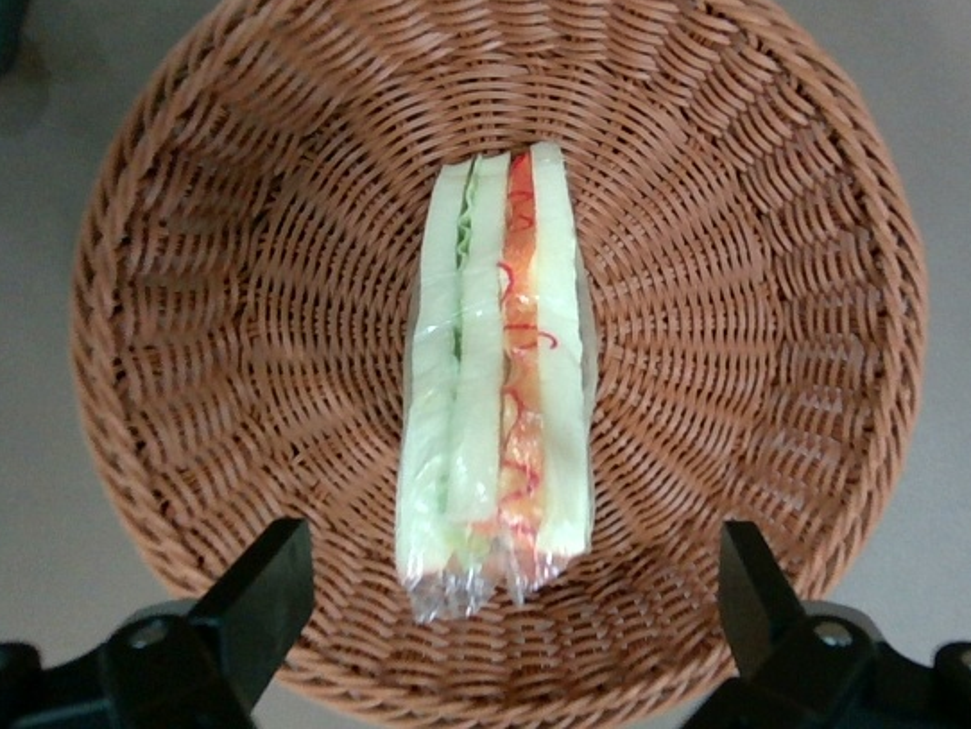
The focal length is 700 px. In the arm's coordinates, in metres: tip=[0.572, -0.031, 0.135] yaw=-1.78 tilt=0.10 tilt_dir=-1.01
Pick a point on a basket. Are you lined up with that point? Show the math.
Basket: at (421, 40)
Spot straight below the gripper: (521, 516)
Error right in the image ≈ -0.033 m
Error up in the image ≈ 0.143 m
Image right, in the arm's axes = (cos(yaw), sin(yaw)) = (cos(-1.78), sin(-1.78)) = (-0.208, -0.978)
Image up, in the arm's axes = (-sin(yaw), cos(yaw)) = (0.978, -0.208)
Move = error right * image right + error up * image up = -0.033 * (-0.208, -0.978) + 0.143 * (0.978, -0.208) = (0.147, 0.003) m
Goal = tip + move = (0.572, -0.031) + (0.147, 0.003) = (0.719, -0.028) m
Length of the move = sqrt(0.147^2 + 0.003^2) = 0.147 m
Lined up (within 0.02 m)? 0.147 >= 0.02, so no
